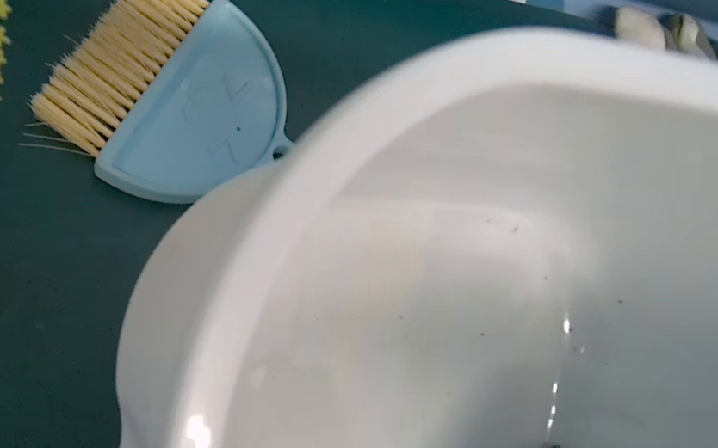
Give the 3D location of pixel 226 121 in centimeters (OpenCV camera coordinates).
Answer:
(-6.2, -4.4, 26.8)

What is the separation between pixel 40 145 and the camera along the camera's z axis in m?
0.224

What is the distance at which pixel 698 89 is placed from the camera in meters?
0.100

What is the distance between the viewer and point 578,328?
19.1 centimetres

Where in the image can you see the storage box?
[693,251]

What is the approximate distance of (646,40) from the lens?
0.419 meters

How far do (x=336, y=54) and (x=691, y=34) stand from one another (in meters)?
0.226

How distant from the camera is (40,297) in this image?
0.200 metres

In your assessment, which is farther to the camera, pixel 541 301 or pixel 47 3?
pixel 47 3

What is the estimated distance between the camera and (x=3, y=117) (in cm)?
22.1

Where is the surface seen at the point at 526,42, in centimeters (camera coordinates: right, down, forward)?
(1.8, -2.0, 8.2)

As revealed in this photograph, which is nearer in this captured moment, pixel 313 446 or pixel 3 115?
pixel 313 446

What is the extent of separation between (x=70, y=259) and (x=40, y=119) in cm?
6.3

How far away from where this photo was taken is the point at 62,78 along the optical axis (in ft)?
0.773

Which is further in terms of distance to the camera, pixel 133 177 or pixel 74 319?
pixel 133 177

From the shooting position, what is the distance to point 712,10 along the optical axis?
17.62 inches

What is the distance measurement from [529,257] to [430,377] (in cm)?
4.0

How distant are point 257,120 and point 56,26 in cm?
10.3
